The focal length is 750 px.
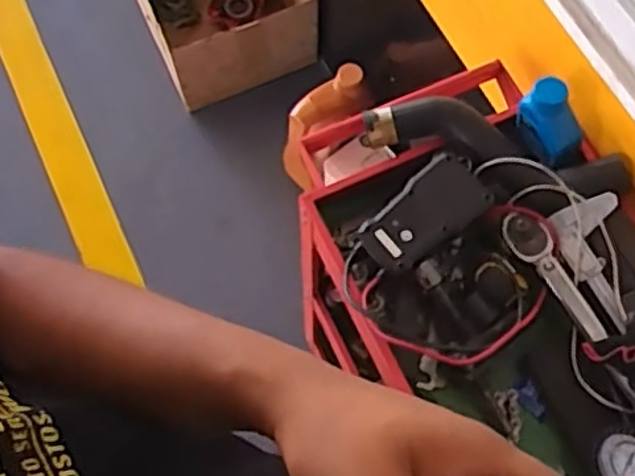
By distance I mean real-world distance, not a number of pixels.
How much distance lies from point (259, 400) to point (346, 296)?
20.00 inches

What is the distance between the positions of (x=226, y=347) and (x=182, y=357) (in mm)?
24

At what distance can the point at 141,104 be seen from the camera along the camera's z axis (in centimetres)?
191.4

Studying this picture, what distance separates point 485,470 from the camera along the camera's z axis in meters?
0.300

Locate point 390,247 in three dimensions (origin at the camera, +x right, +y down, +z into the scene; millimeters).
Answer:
(81, 10, 833)

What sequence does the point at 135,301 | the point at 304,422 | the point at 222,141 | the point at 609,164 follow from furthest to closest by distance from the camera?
the point at 222,141, the point at 609,164, the point at 135,301, the point at 304,422

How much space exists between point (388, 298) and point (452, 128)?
21.0cm

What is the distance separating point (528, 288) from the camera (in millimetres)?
851

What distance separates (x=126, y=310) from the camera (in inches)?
15.72

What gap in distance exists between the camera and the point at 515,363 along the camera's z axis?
2.824 feet

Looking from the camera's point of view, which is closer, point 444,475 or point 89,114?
point 444,475

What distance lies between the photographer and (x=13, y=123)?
1898mm

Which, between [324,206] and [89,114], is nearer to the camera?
[324,206]

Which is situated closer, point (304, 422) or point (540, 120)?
point (304, 422)

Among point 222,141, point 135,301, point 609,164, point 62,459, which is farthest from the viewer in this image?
point 222,141

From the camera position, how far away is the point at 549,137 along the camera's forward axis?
0.881 meters

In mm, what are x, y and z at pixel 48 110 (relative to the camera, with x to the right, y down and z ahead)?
(-672, -320, 1864)

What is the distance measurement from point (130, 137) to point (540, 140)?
1.277 meters

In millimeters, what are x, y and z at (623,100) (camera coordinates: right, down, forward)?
(323, -145, 790)

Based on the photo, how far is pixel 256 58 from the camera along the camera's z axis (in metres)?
1.700

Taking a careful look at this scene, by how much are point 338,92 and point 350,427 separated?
1.248 metres

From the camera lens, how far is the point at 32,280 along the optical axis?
411 millimetres

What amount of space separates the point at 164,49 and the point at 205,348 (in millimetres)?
1462
